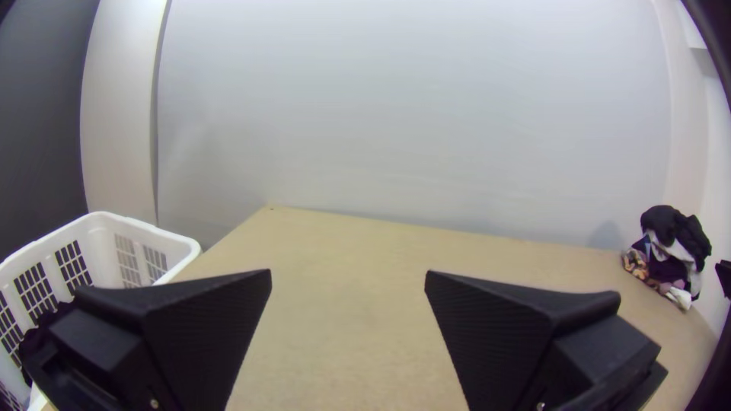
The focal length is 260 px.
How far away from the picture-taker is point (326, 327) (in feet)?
0.780

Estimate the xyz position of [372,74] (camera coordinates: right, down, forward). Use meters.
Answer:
(0.052, -0.280, 0.487)

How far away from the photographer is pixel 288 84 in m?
0.507

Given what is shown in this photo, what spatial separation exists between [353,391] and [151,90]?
811 millimetres

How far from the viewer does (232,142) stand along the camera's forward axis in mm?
561

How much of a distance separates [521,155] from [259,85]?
619 mm

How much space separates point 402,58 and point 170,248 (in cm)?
57.8

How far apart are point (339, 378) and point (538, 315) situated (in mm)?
185

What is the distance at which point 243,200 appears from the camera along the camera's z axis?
60.5cm

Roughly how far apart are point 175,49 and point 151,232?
0.485 metres

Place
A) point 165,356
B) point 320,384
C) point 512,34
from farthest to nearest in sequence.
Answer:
point 512,34 → point 320,384 → point 165,356

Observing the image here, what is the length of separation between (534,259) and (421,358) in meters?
0.356

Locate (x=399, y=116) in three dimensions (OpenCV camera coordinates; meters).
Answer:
(0.108, -0.194, 0.514)

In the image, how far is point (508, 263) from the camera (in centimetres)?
38.8

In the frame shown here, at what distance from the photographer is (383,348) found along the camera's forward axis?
8.58 inches

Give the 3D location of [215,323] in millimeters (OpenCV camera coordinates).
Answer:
(-38, 33, 64)

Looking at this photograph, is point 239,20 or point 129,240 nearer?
point 129,240

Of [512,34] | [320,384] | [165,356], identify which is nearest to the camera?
[165,356]

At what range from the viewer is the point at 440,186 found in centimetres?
55.3

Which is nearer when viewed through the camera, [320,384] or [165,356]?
[165,356]

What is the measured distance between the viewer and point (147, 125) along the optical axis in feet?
1.836

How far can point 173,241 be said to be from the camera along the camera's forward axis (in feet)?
1.259
